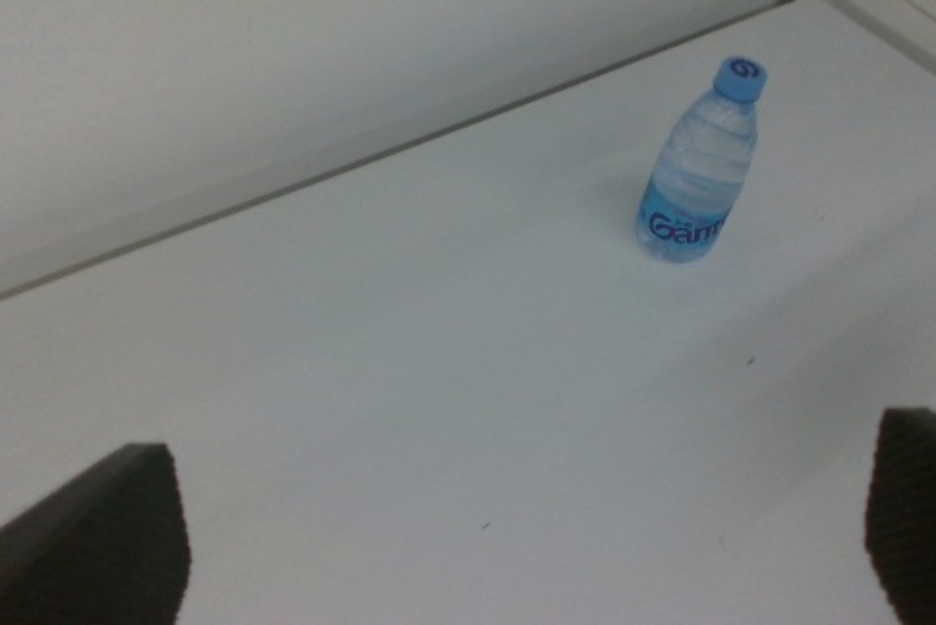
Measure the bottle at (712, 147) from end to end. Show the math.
Real size ≈ 15.9 cm
Edge pixels: (658, 257), (754, 63)
Size in the image = sqrt((754 - 658)^2 + (257 - 63)^2) = 216 px
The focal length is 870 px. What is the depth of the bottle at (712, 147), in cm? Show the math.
Distance from the camera = focal length * real size / size in the image = 870 * 15.9 / 216 = 64.0 cm
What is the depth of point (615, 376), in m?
0.602
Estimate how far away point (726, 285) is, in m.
0.668
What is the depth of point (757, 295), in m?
0.665
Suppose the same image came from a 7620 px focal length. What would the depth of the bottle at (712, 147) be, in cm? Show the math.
Distance from the camera = focal length * real size / size in the image = 7620 * 15.9 / 216 = 560.9 cm
